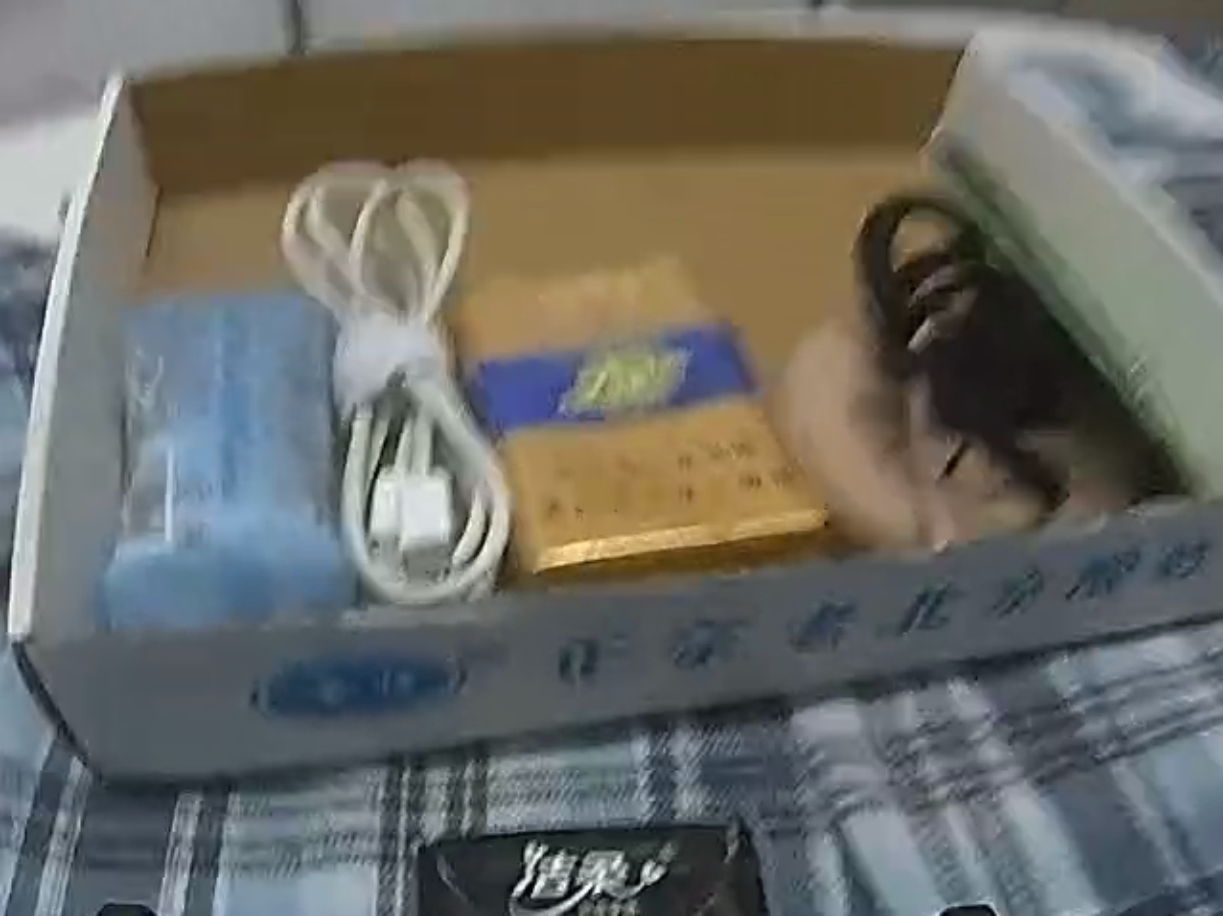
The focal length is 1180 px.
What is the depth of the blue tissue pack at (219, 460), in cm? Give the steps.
Physical size ≈ 3.6 cm
Endpoints: (127, 466), (334, 453)
Size in the image = √((334 - 127)² + (466 - 453)²) = 207 px
Distance from the camera = focal length × physical size / size in the image = 1180 × 3.6 / 207 = 20.5 cm
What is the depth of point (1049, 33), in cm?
43.7
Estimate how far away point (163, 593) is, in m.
0.181
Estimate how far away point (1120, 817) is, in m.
0.185
